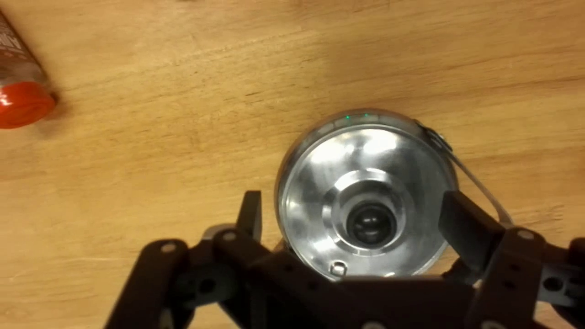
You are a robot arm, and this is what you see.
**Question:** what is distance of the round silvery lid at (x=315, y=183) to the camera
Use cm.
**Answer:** 17.9 centimetres

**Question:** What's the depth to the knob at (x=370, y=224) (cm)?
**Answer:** 16.8 centimetres

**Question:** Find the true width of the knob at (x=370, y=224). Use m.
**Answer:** 0.024 metres

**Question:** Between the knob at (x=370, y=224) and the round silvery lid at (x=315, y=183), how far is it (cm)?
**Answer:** 3.5 centimetres

